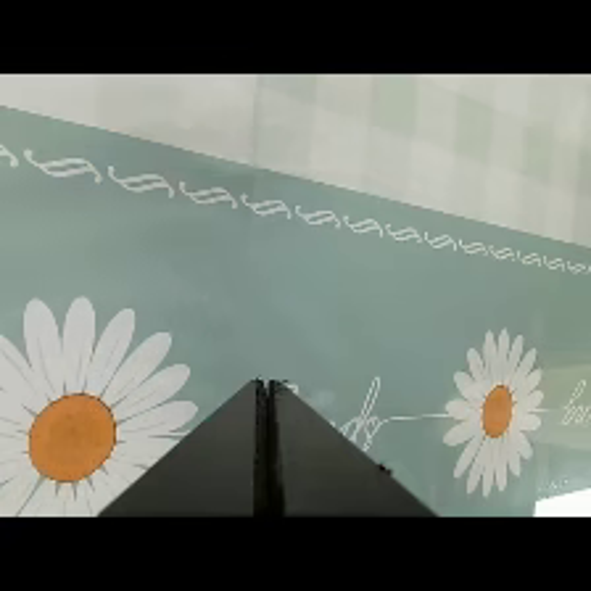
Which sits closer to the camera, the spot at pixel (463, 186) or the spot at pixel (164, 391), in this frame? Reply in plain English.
The closer one is the spot at pixel (164, 391).
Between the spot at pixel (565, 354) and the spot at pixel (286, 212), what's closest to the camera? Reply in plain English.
The spot at pixel (286, 212) is the nearer one.
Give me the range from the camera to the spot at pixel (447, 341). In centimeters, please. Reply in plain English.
41.9 centimeters.
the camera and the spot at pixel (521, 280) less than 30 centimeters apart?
No
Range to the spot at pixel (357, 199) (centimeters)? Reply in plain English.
It's roughly 36.1 centimeters from the lens.
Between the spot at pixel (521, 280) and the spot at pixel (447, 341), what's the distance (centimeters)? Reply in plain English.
Just about 9.0 centimeters.
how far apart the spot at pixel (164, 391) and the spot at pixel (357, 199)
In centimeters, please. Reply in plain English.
Straight line: 15.5 centimeters.
